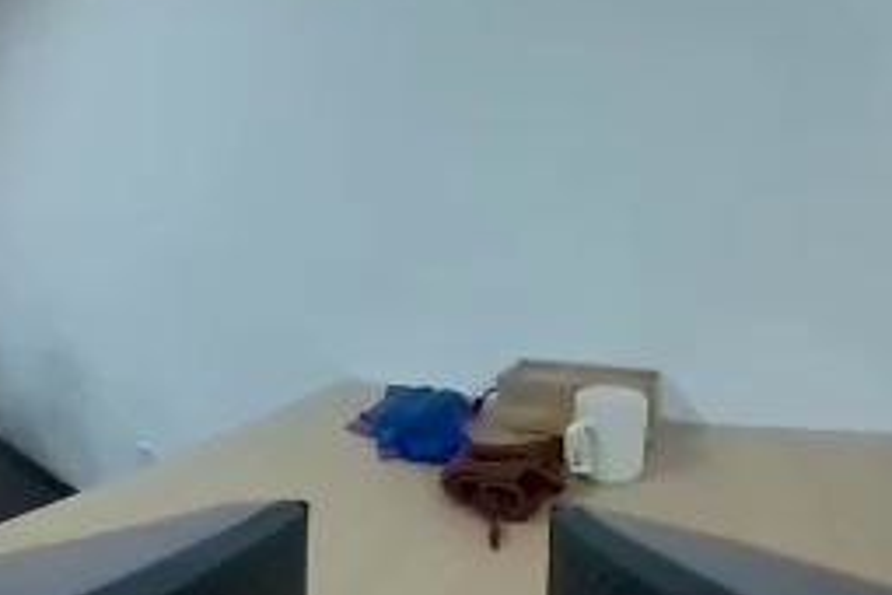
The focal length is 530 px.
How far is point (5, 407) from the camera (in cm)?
208.0
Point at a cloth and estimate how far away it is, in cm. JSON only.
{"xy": [421, 425], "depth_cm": 69.4}
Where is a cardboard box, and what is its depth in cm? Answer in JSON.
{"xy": [536, 393], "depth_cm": 73.8}
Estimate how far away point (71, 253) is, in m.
1.569
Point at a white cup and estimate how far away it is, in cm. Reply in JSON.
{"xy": [606, 435], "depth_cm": 57.7}
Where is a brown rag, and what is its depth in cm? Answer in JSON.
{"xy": [512, 481], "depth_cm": 52.2}
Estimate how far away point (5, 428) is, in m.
2.117
